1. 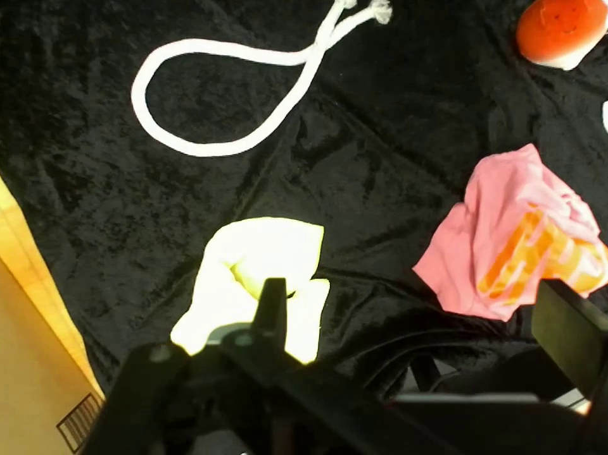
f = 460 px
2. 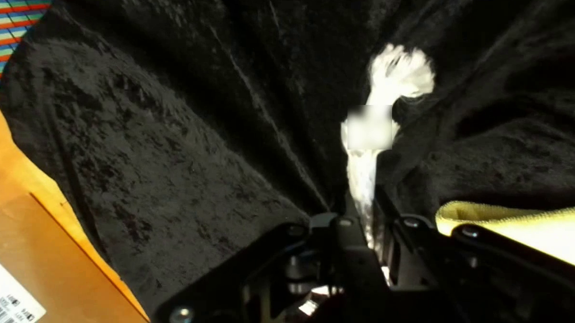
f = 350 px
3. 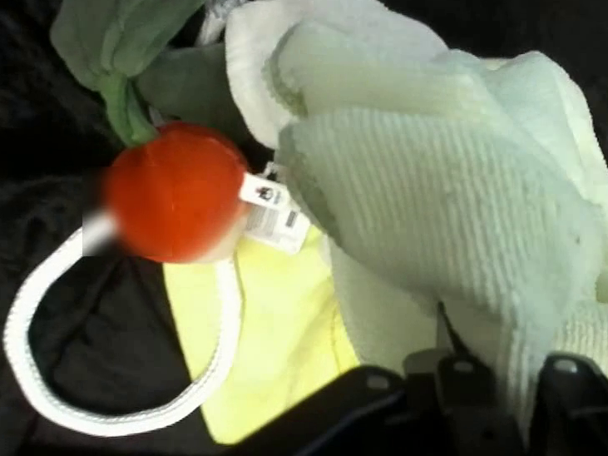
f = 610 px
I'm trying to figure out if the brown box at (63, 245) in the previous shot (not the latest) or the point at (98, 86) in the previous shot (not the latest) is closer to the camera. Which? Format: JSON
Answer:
{"answer": "point at (98, 86) in the previous shot (not the latest)"}
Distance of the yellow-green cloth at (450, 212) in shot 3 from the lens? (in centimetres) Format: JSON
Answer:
{"answer_cm": 14.2}
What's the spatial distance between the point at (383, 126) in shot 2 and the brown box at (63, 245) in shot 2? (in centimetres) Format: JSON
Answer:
{"answer_cm": 51.5}
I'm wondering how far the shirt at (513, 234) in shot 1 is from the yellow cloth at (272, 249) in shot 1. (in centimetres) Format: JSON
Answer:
{"answer_cm": 25.9}
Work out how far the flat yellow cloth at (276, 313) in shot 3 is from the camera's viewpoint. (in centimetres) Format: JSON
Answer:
{"answer_cm": 39.7}
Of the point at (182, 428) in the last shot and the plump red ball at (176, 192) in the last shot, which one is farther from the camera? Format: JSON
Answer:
{"answer": "point at (182, 428) in the last shot"}
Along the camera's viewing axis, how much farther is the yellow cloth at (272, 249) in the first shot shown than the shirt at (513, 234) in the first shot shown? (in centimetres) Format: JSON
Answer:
{"answer_cm": 7.7}
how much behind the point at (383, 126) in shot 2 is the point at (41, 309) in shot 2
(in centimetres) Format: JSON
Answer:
{"answer_cm": 29.6}
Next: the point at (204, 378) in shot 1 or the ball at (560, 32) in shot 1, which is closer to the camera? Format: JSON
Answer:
{"answer": "point at (204, 378) in shot 1"}
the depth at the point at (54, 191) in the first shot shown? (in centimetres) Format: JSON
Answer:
{"answer_cm": 55.9}
